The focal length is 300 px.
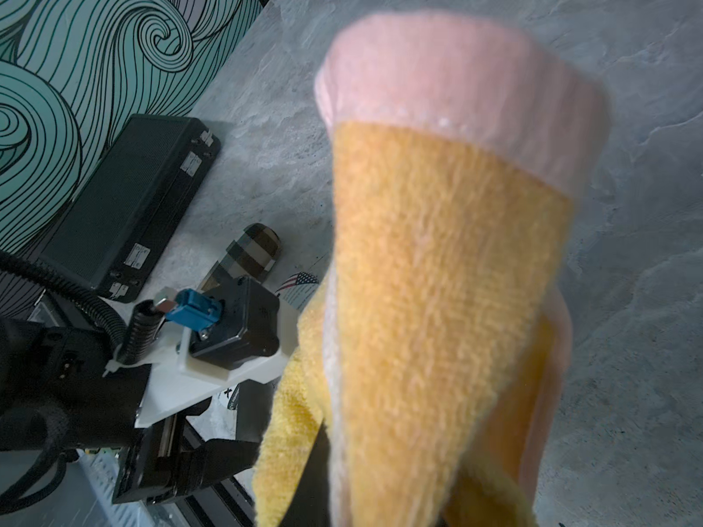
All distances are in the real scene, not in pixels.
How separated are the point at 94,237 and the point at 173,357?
1.473ft

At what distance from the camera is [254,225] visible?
0.400 meters

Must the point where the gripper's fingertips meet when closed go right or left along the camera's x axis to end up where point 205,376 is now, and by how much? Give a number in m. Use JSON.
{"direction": "left", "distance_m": 0.078}

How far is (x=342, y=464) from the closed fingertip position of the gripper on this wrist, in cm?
3.5

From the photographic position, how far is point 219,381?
0.150 m

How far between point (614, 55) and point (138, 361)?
21.36 inches

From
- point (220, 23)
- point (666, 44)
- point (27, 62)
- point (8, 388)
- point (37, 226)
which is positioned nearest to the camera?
point (8, 388)

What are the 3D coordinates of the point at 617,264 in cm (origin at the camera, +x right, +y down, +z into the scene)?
(24.4, 0.1, 26.6)

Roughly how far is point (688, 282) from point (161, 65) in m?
0.881

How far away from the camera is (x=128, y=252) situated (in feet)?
1.504

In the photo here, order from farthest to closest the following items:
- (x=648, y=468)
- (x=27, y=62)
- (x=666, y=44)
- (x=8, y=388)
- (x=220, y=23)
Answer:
(x=220, y=23), (x=27, y=62), (x=666, y=44), (x=648, y=468), (x=8, y=388)

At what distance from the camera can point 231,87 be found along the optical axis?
633 mm

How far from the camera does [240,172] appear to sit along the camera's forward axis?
51.2 centimetres

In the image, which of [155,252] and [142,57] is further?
[142,57]

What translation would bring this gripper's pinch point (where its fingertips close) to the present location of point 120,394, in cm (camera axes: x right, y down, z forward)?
(-13.5, 1.8, 7.3)

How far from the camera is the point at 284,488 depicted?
8.6cm

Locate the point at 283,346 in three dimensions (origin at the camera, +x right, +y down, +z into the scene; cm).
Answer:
(-3.5, 4.0, 15.3)

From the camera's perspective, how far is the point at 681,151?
28.1 centimetres

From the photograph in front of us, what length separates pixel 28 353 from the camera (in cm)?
15.2

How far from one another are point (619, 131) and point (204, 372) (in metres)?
0.432

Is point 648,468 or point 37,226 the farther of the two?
point 37,226

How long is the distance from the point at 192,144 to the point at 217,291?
45.3 centimetres

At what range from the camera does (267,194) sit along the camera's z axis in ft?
1.533

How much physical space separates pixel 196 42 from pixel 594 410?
88.8 centimetres

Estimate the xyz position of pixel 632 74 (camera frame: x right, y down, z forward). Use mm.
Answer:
(318, -199, 326)

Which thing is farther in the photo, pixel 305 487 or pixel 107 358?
pixel 107 358

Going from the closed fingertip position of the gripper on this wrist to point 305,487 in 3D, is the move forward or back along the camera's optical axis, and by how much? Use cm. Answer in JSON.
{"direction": "back", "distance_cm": 2.8}
